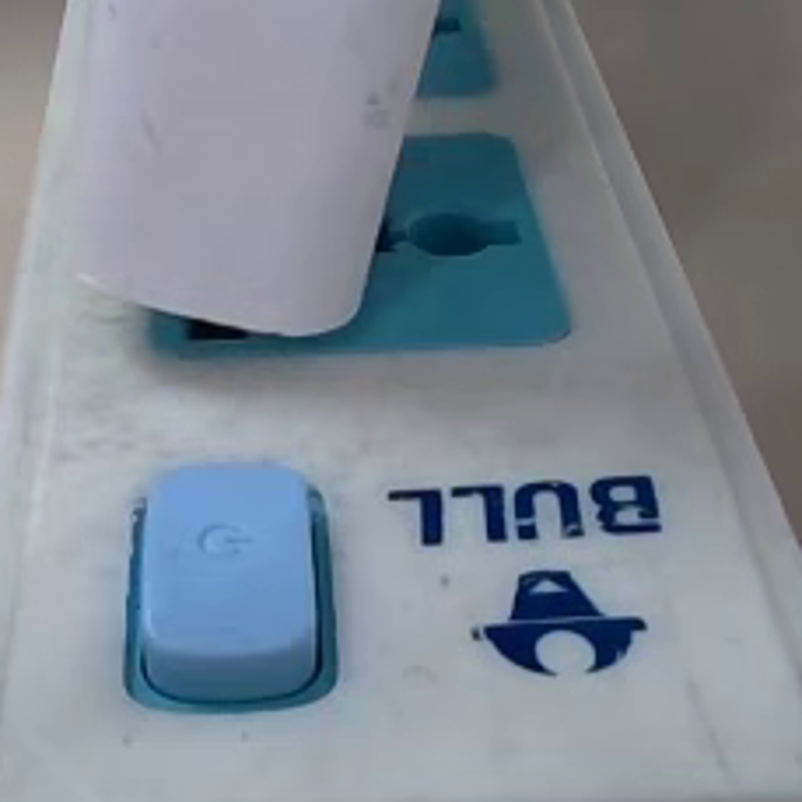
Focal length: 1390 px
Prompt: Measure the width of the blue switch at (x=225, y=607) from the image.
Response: 11 mm

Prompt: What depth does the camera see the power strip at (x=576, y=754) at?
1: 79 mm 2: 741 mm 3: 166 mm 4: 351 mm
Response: 1

